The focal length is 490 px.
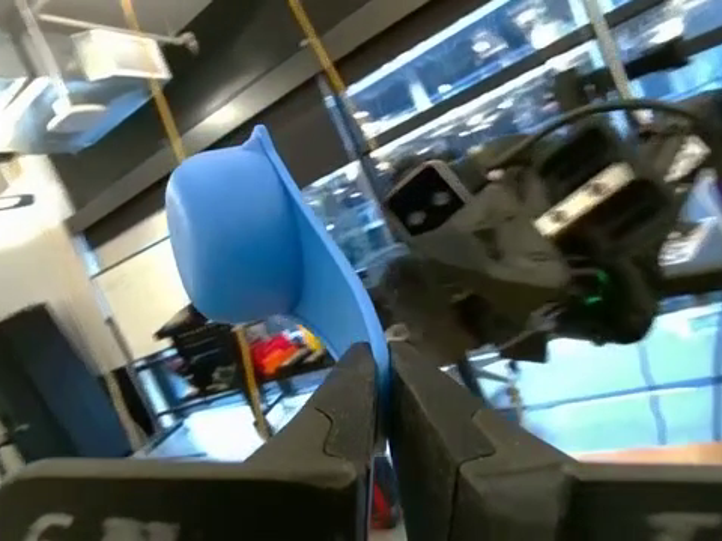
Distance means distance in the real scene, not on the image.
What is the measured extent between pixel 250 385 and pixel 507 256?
2.208 m

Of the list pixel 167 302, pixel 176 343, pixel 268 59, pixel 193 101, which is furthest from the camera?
pixel 167 302

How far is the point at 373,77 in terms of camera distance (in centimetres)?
327.6

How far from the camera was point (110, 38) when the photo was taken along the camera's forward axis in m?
2.962

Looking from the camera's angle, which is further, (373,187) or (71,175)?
(71,175)

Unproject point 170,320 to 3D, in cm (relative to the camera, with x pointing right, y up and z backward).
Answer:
(-95.4, -25.2, -237.2)

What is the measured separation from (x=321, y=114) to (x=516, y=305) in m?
3.408

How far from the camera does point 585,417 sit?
7.969 feet

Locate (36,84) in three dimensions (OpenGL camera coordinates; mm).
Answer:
(-1933, 1108, -2764)

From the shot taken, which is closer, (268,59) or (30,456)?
(268,59)

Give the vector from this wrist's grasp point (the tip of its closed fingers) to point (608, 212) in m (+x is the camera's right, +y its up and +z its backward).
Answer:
(0.114, 0.048, -0.129)

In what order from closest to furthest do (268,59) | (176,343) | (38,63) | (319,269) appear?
1. (319,269)
2. (176,343)
3. (38,63)
4. (268,59)

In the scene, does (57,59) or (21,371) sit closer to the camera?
(57,59)

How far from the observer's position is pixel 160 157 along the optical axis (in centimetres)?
382.0

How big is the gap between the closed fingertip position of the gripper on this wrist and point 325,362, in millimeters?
2080

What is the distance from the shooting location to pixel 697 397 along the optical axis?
89.19 inches

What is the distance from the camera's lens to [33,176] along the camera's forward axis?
13.562 ft

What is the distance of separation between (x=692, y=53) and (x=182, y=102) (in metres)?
3.476

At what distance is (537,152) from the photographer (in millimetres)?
252

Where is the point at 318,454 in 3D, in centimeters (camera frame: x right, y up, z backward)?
(-0.5, -2.3, -6.0)

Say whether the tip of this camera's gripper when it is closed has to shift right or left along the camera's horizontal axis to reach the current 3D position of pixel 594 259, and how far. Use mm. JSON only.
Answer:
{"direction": "right", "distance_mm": 110}

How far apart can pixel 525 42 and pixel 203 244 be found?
10.759 ft

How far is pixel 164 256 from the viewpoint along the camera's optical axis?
4018mm

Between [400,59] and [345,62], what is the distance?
38.3cm

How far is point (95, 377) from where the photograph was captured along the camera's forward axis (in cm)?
427.2

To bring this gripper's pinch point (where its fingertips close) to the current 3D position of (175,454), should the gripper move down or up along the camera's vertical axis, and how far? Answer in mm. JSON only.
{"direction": "down", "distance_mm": 1500}

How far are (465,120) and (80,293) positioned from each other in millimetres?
3735
